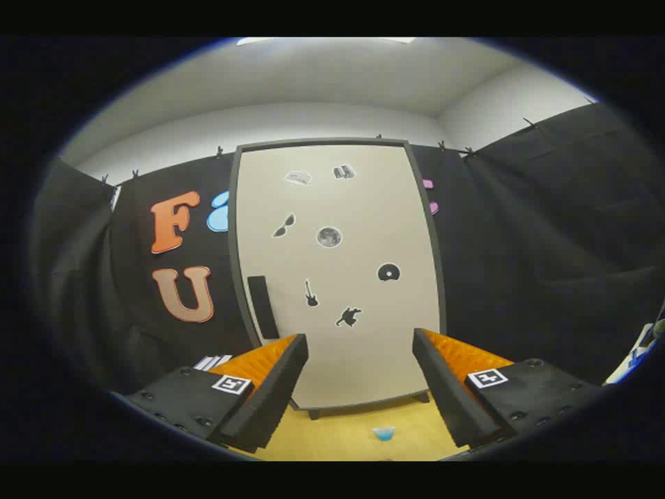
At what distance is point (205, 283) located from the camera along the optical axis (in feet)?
2.623

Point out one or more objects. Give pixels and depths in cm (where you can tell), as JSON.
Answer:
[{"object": "dark vertical handle", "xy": [262, 306], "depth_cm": 37.6}, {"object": "cabinet", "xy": [335, 278], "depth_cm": 39.5}, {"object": "wooden worktop", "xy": [330, 436]}]

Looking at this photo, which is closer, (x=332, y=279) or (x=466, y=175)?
(x=332, y=279)

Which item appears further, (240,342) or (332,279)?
(240,342)

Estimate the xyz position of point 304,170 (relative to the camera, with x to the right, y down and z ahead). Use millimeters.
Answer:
(-58, -178, 423)

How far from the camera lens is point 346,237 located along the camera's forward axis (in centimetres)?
40.4

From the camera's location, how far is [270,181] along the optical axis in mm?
415

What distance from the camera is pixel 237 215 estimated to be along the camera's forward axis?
40.2 cm

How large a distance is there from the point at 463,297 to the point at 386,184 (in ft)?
2.736

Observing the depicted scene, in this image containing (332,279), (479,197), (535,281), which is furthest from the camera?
(479,197)

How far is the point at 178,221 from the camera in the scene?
0.840 metres

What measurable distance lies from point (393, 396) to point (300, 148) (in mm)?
682

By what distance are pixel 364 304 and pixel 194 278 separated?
29.13 inches

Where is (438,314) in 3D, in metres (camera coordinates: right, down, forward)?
(0.212, 0.150, 0.407)

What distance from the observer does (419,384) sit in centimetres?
42.4

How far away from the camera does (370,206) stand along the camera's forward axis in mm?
418

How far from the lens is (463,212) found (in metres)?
0.984

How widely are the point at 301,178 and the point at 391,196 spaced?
0.181 metres
